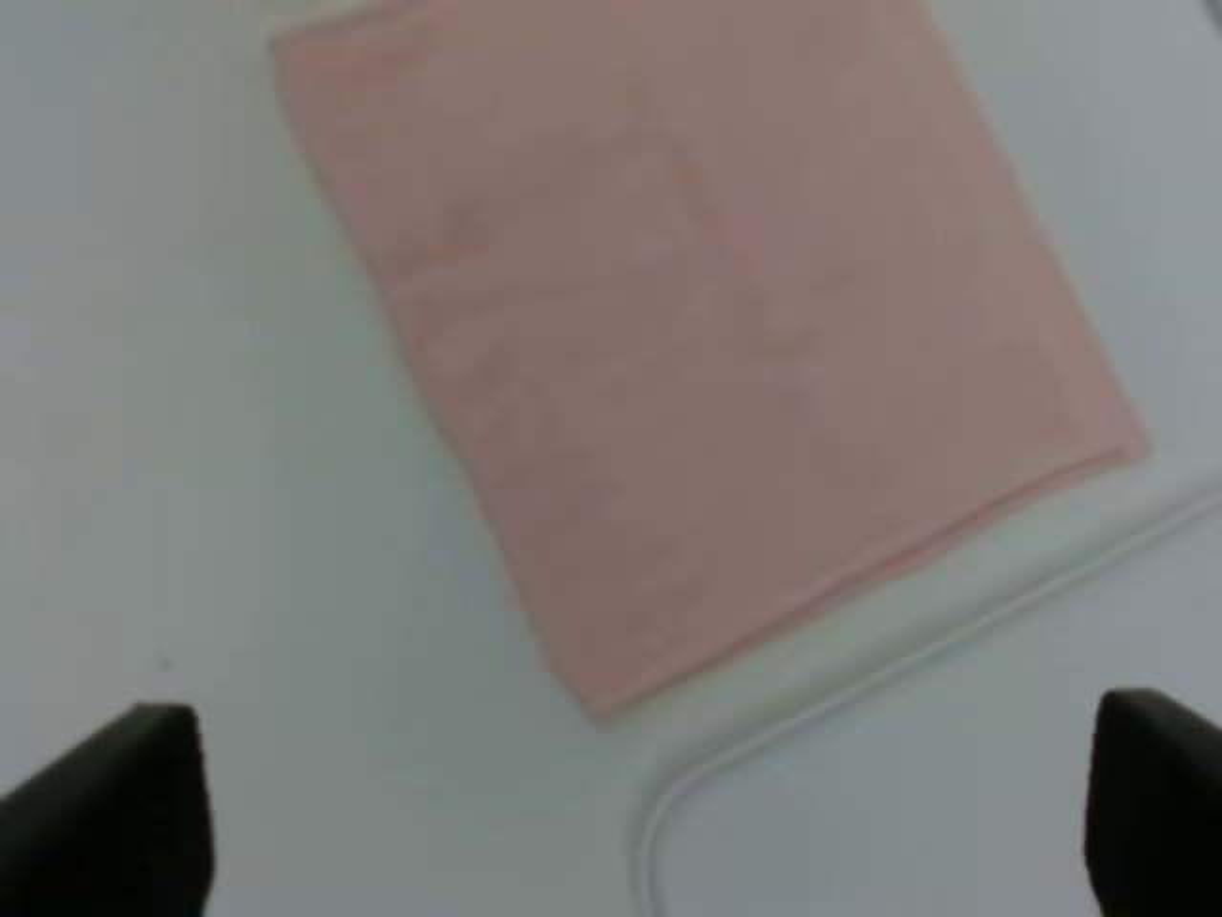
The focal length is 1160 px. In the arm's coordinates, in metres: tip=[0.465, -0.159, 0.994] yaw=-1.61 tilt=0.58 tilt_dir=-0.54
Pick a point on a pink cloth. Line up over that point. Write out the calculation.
Pink cloth: at (745, 329)
Where the gripper would land: (351, 640)
Offset right in the image ≈ 0.131 m
Offset up in the image ≈ 0.105 m
Image right, in the arm's axes = (cos(yaw), sin(yaw)) = (cos(-1.61), sin(-1.61)) = (-0.039, -0.999)
Image up, in the arm's axes = (-sin(yaw), cos(yaw)) = (0.999, -0.039)
Move = offset right · image right + offset up · image up = 0.131 · (-0.039, -0.999) + 0.105 · (0.999, -0.039) = (0.100, -0.135) m
Goal = tip + move = (0.465, -0.159) + (0.100, -0.135) = (0.565, -0.294) m
Length of the move = √(0.100² + (-0.135)²) = 0.168 m
Lined up before moving (within 0.02 m)? 0.168 ≥ 0.02, so no
